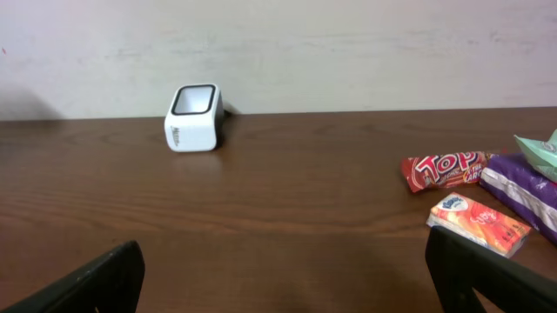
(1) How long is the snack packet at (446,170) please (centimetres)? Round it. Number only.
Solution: 10
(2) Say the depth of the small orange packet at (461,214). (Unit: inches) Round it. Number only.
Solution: 11
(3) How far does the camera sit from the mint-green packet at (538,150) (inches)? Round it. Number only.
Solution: 11
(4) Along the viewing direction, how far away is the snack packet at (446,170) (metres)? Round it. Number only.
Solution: 0.35
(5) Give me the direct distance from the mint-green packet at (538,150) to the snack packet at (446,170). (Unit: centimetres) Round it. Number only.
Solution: 9
